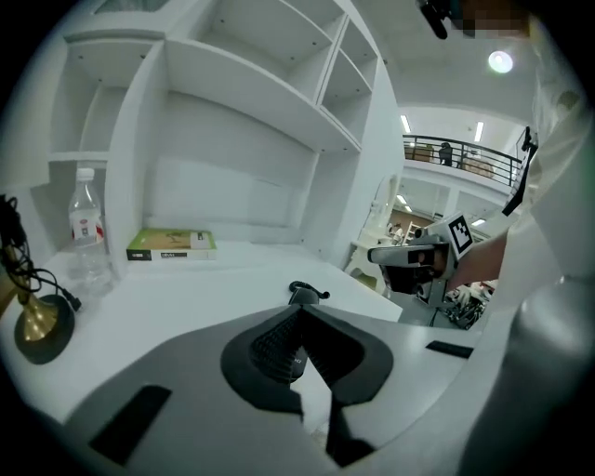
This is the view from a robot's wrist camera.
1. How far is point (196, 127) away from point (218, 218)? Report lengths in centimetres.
Approximately 32.5 centimetres
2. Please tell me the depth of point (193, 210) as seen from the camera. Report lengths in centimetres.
Approximately 41.9 centimetres
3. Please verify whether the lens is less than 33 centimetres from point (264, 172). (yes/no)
No
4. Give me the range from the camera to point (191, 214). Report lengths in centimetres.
Approximately 41.7 centimetres
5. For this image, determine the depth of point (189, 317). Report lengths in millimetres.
Approximately 188 millimetres
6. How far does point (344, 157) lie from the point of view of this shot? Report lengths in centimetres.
Approximately 56.6 centimetres
